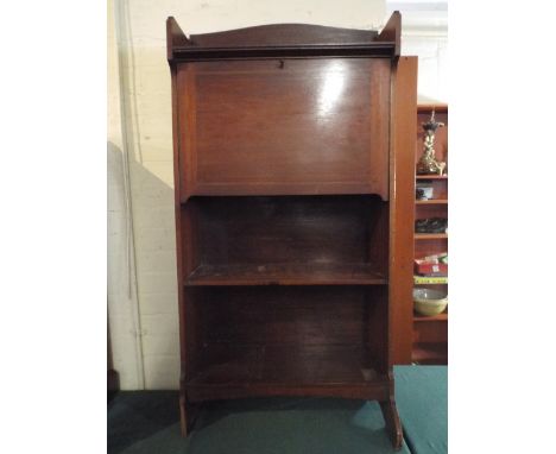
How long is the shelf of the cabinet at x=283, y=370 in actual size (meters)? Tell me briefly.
It's 0.66 m long.

